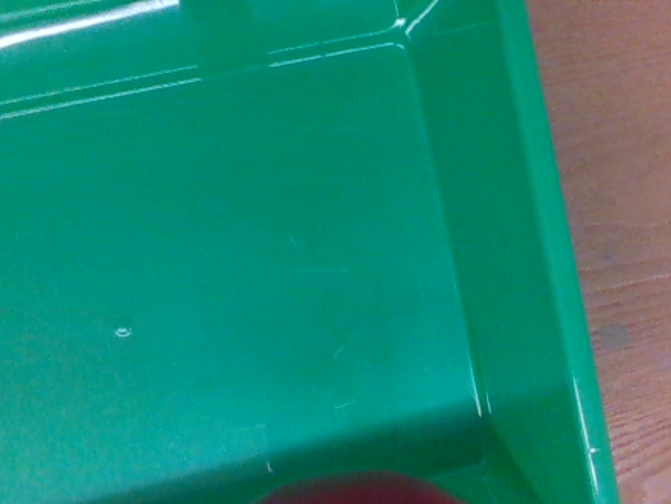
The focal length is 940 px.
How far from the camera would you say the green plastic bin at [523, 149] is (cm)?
36.3

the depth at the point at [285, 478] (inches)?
19.7

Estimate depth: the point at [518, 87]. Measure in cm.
35.7

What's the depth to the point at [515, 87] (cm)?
35.7

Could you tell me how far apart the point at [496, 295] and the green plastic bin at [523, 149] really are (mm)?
98

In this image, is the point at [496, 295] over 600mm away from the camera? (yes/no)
No

